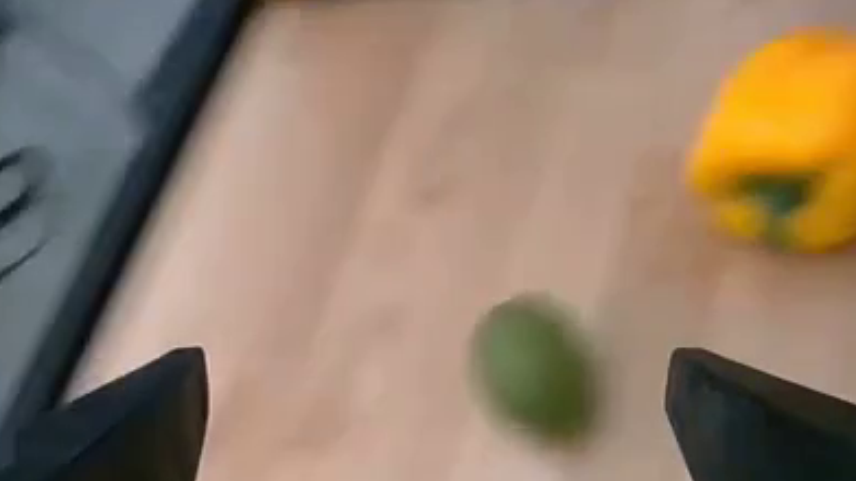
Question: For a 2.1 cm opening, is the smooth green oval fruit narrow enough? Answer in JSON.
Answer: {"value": false}

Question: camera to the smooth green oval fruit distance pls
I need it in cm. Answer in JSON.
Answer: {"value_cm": 28.0}

